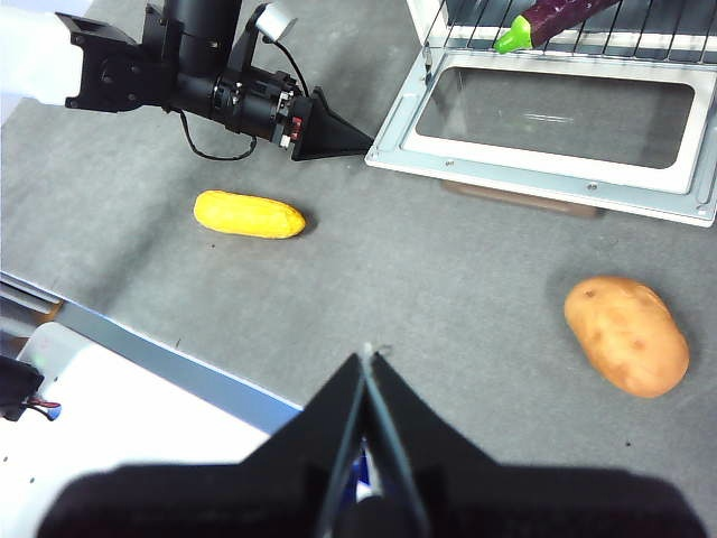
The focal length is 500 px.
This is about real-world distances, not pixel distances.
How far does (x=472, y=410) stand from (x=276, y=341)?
0.198 metres

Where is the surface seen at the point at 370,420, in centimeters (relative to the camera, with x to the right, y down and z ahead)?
(0.1, 3.3, 10.9)

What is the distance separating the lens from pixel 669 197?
377mm

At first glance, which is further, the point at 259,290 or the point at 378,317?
the point at 259,290

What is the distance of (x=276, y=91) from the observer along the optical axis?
446 mm

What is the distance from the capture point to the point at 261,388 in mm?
476

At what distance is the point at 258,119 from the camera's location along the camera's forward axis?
0.450 meters

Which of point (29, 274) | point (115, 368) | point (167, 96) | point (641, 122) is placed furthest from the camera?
point (29, 274)

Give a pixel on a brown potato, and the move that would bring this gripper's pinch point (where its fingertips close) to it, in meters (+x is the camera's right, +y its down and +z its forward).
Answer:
[624,334], offset (0.171, 0.019, 0.204)

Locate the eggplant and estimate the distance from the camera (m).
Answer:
(555, 20), 0.413 m

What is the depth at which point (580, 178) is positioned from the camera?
410mm

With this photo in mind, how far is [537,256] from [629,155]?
0.124 meters

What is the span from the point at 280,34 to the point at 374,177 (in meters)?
0.169

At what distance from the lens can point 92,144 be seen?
71.9 cm

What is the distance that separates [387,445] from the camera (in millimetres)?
93

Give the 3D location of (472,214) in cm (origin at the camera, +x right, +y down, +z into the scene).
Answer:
(9.9, -5.0, 47.7)

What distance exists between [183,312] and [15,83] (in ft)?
0.868

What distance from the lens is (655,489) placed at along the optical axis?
56 millimetres

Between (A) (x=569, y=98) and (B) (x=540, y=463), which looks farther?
(A) (x=569, y=98)
